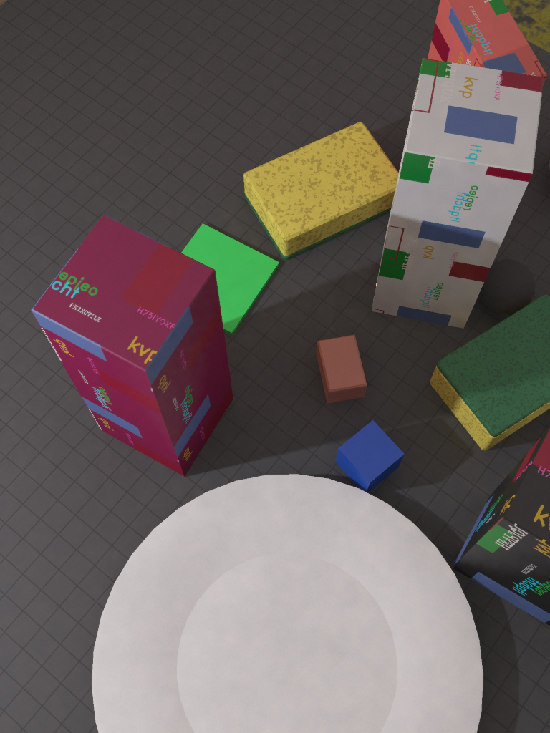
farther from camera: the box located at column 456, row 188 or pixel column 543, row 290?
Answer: Pixel column 543, row 290.
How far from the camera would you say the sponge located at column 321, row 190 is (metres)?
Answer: 0.685 m.
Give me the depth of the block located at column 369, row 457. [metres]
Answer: 0.597 m.
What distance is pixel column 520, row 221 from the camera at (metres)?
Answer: 0.711 m.
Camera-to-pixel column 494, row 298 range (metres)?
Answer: 0.650 m.
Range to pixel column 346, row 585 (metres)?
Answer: 0.590 m.
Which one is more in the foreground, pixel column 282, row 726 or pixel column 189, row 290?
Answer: Pixel column 189, row 290.
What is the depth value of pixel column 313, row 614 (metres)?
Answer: 0.582 m.
